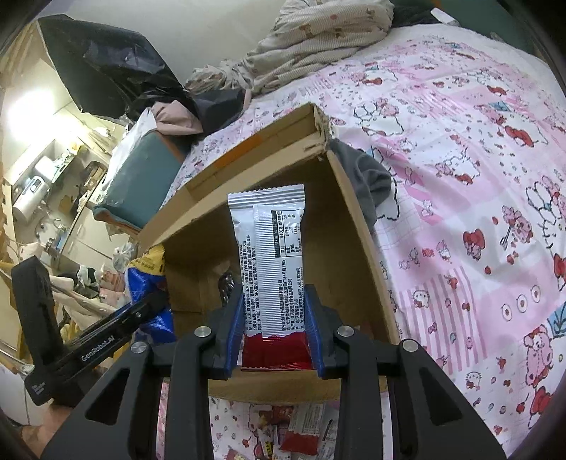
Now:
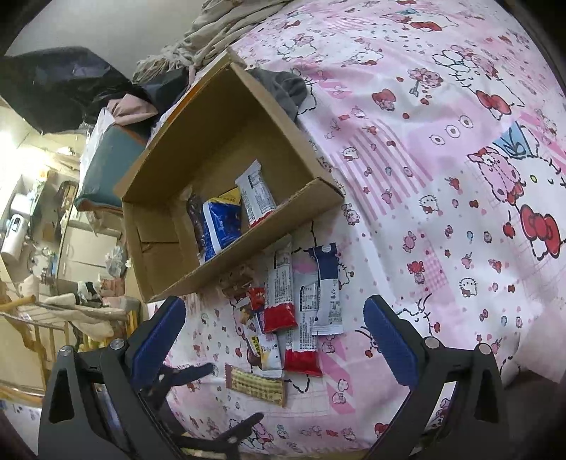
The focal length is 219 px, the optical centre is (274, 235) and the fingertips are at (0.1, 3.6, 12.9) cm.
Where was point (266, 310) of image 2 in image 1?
[290, 432]
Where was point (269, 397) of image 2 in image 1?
out of view
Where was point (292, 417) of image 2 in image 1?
out of view
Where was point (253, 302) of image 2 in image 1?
[275, 415]
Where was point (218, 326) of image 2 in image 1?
[229, 413]
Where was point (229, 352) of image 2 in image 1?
[234, 438]
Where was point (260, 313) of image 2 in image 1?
[281, 428]
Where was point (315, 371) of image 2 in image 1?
out of view
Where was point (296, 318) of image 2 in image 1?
[317, 447]
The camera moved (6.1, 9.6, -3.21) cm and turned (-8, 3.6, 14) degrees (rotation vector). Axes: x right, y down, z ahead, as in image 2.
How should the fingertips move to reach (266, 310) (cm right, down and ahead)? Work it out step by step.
Same point in image 1: (290, 432)
Lens distortion: too large to triangulate
Depth ≈ 21.8 cm
Right of the camera ≈ -0.8 cm
Down from the camera ≈ 7.8 cm
Offset = (right, down, depth) - fingertips = (-0.8, 7.8, 21.8) - (0.1, 3.6, 12.9) = (-0.9, 4.2, 8.9) cm
Between the fingers? no
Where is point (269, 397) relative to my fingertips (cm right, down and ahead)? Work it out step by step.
Same point in image 1: out of view, so can't triangulate
Depth ≈ 19.8 cm
Right of the camera ≈ -0.6 cm
Down from the camera ≈ 18.3 cm
Offset = (right, down, depth) - fingertips = (-0.6, 18.3, 19.8) - (0.1, 3.6, 12.9) = (-0.7, 14.7, 6.9) cm
Between the fingers? no
